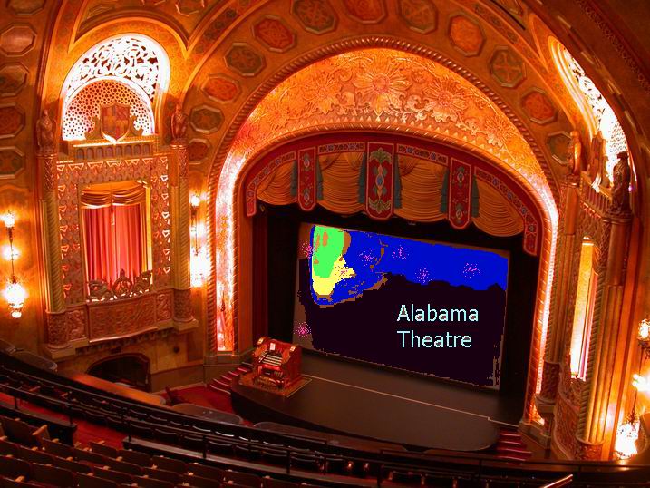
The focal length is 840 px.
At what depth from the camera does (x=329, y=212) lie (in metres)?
14.0

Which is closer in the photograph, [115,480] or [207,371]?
[115,480]

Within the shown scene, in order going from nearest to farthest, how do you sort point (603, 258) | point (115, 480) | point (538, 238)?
point (115, 480)
point (603, 258)
point (538, 238)

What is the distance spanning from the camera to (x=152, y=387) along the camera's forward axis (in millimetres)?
13750

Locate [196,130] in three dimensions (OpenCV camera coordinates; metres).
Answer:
(-2.00, -1.77, 13.05)

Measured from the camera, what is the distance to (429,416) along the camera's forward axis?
1255 centimetres

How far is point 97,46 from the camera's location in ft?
37.7

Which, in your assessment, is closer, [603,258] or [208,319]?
[603,258]

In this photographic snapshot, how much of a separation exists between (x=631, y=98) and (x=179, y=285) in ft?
26.7

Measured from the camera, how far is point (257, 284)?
14.7 meters

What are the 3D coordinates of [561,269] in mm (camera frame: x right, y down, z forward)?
(2970, 324, 10523)

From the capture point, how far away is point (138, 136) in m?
12.6

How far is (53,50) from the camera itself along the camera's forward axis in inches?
427

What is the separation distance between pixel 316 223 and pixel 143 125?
3.36 metres

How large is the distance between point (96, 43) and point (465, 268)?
257 inches

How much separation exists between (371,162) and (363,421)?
390cm

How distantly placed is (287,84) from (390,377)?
5.15 m

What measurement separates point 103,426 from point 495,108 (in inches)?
249

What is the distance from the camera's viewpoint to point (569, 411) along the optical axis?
9.99 meters

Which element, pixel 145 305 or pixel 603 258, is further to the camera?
pixel 145 305

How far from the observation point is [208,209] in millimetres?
13492

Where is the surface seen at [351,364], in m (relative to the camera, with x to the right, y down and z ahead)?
(0.46, 2.11, 14.70)

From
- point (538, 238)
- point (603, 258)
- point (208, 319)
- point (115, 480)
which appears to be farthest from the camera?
point (208, 319)
